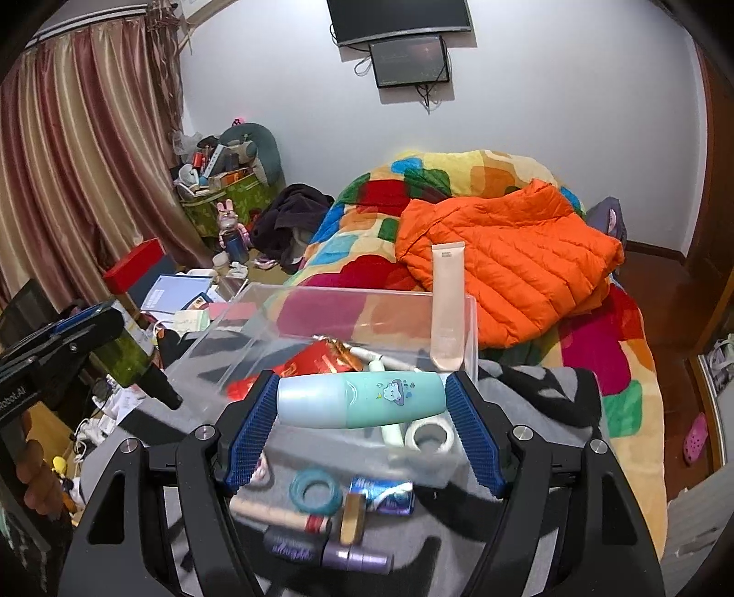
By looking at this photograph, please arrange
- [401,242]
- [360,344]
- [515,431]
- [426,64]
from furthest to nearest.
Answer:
1. [426,64]
2. [401,242]
3. [360,344]
4. [515,431]

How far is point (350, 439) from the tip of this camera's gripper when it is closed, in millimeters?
55

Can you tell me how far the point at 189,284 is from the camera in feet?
2.764

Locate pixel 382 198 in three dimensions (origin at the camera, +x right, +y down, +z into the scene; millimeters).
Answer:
(61, -306, 769)

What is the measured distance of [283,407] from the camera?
10.2 cm

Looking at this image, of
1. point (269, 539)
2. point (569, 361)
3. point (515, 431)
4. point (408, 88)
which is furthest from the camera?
point (408, 88)

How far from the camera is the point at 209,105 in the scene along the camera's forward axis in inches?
58.46

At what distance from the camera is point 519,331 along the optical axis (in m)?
0.378

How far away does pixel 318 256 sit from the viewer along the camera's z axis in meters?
0.714

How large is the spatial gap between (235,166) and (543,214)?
176.6cm

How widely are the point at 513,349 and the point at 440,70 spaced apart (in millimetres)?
1421

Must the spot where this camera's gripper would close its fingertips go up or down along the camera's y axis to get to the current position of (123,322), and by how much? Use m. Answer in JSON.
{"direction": "up", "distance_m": 0.026}

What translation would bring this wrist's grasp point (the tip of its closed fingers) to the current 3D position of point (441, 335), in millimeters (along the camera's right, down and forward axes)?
(71, -10, 117)

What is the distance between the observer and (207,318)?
74.6 cm

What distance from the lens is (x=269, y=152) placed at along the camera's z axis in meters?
1.578

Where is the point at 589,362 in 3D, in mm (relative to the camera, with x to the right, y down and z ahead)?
(377, 94, 348)

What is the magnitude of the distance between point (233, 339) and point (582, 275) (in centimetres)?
51.7

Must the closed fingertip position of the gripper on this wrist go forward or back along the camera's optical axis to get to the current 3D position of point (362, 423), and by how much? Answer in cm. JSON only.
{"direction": "back", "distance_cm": 2.3}

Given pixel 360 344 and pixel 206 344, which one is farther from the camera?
pixel 360 344

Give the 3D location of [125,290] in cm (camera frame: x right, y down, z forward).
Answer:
(-90.6, -5.9, 81.2)

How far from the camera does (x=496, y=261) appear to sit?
0.449 m

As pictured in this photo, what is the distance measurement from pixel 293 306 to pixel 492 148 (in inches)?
61.30

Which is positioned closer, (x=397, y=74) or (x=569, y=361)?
(x=569, y=361)

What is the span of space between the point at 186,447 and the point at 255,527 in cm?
17.3

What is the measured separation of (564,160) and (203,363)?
1838 mm

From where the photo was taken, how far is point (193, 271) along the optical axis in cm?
94.3

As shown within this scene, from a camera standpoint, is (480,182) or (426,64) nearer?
(480,182)
